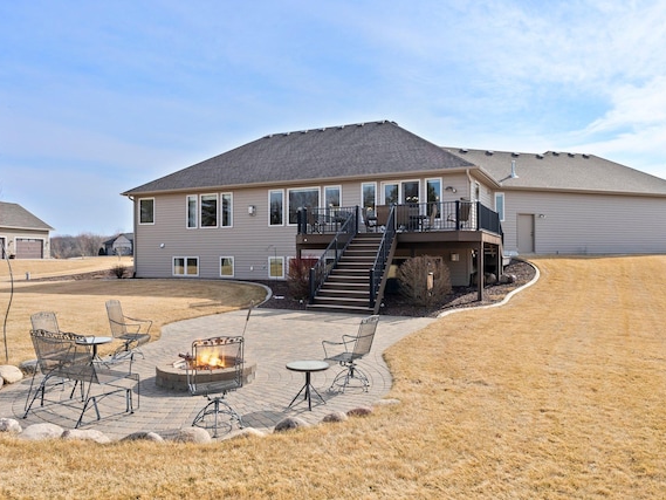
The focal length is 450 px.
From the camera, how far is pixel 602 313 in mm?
11665

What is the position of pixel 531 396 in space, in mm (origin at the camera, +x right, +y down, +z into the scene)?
(2339, 1718, 5246)

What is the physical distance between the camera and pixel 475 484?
3.26 metres

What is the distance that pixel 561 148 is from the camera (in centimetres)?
2775

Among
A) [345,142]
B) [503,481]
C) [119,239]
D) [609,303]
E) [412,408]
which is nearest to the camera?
[503,481]

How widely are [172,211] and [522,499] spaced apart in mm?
21299

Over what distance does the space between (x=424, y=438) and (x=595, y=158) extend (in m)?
28.5

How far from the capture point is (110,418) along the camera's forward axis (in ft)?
16.2

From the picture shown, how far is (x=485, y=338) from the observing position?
8624mm

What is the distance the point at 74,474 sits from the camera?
3416mm

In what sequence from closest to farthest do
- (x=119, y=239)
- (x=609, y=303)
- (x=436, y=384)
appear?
(x=436, y=384) → (x=609, y=303) → (x=119, y=239)

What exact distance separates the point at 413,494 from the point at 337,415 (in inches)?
62.0

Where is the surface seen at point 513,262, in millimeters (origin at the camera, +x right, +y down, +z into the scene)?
(7914, 561, 19608)

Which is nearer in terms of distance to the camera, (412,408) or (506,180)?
(412,408)

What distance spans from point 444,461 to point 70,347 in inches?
162

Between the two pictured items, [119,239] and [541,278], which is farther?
[119,239]

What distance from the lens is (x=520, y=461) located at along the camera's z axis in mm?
3606

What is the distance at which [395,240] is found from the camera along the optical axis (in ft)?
46.2

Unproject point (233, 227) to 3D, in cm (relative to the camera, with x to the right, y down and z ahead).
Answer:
(-451, -101, 2061)

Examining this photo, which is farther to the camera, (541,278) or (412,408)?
(541,278)

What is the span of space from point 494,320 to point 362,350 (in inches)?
220

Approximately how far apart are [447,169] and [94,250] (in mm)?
67163

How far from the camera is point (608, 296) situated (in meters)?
14.0
